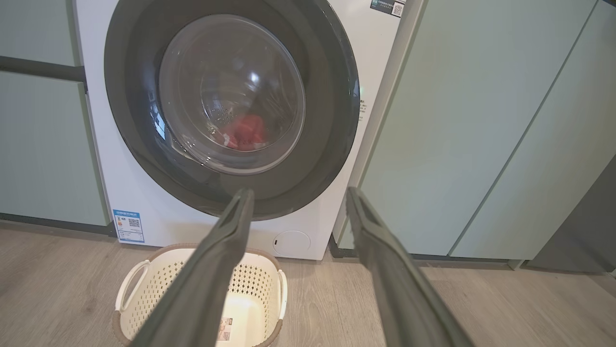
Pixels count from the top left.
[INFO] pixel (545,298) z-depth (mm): 854
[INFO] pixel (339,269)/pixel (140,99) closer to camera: pixel (140,99)
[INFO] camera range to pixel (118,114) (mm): 475
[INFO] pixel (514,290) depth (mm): 866
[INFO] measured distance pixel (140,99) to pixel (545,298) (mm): 1479
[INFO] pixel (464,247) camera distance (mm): 831
